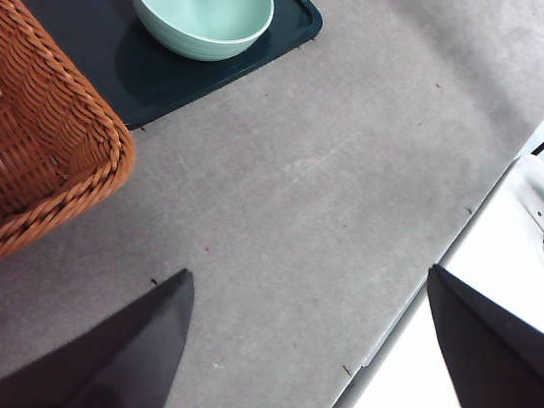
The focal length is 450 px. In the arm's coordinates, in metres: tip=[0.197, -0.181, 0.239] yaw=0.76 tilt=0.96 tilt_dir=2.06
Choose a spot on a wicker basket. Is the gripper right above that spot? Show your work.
Wicker basket: pixel (61, 147)
Going straight down, the gripper lands at: (196, 380)
Gap right in the image: about -0.113 m
Gap up in the image: about 0.135 m
Image right, in the arm's axes = (cos(yaw), sin(yaw)) = (cos(0.76), sin(0.76)) = (0.725, 0.689)
Image up, in the arm's axes = (-sin(yaw), cos(yaw)) = (-0.689, 0.725)
Move = gap right * image right + gap up * image up = -0.113 * (0.725, 0.689) + 0.135 * (-0.689, 0.725) = (-0.175, 0.020) m
New position = tip + move = (0.197, -0.181) + (-0.175, 0.020) = (0.022, -0.161) m
Length of the move = sqrt((-0.175)^2 + 0.020^2) = 0.176 m
Lined up (within 0.02 m)? 0.176 >= 0.02, so no
